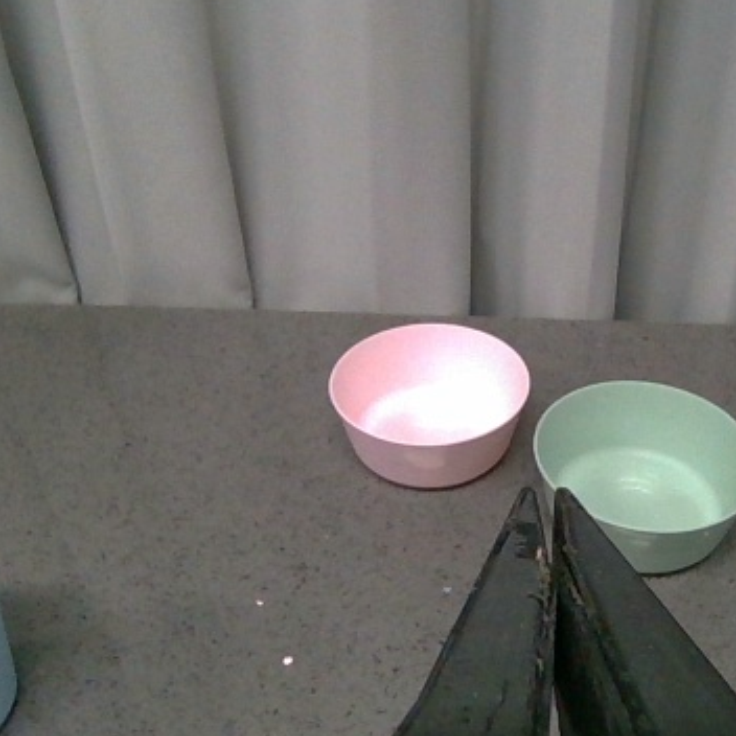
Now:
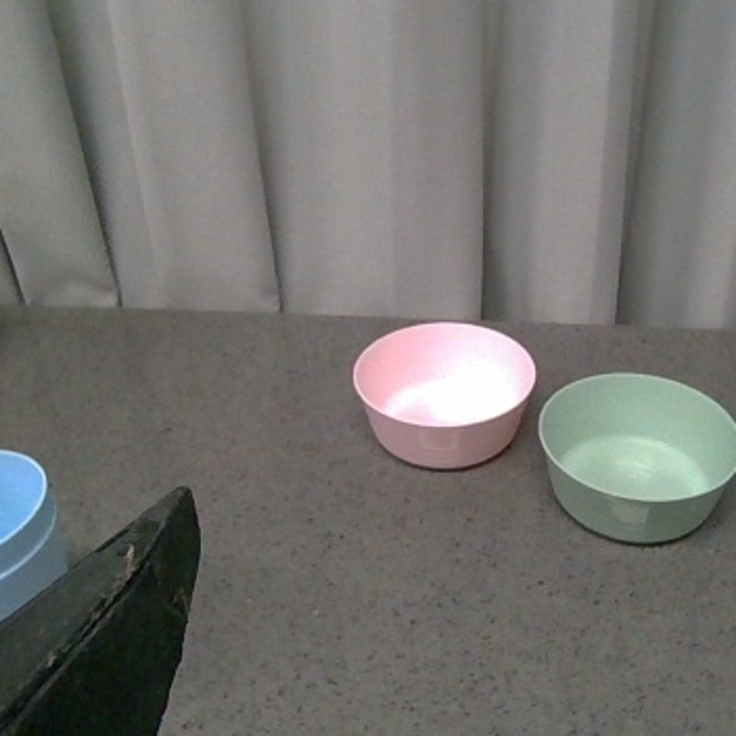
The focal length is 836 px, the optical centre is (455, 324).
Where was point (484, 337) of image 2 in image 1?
[472, 340]
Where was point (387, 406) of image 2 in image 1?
[366, 420]
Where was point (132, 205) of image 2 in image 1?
[89, 195]
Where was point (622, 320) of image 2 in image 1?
[621, 313]
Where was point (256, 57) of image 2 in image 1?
[219, 31]
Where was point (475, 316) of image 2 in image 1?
[464, 311]
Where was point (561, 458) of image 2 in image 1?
[557, 476]
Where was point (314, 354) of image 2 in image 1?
[289, 356]
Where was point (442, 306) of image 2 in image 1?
[427, 300]
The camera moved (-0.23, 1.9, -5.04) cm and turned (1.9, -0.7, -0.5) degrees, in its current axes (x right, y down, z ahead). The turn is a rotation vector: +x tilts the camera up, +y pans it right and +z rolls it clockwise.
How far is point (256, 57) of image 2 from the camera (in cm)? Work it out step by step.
Same point in image 1: (219, 31)
Lens distortion: small
With the camera's turn undone = (219, 31) rotated by (-1.9, 0.7, 0.5) degrees = (235, 61)
Shift in x = 235 - 256 = -21 px
Pixels from centre = 235 - 455 = -220 px
Depth = (focal length · move right - pixels from centre · move ahead) / shift = (836 · (-0.23) - (-220) · (-5.04)) / (-21) = (-192.28 - 1108.8) / (-21) = -1301.08 / (-21) = 62.0 cm
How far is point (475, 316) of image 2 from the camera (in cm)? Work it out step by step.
Same point in image 1: (464, 311)
Lens distortion: small
With the camera's turn undone = (464, 311) rotated by (-1.9, 0.7, 0.5) degrees = (474, 339)
Shift in y = 339 - 316 = 23 px
Pixels from centre = 339 - 324 = 15 px
Depth = (focal length · move down - pixels from centre · move ahead) / shift = (836 · 1.9 - 15 · (-5.04)) / 23 = (1588.4 - (-75.6)) / 23 = 1664 / 23 = 72.3 cm
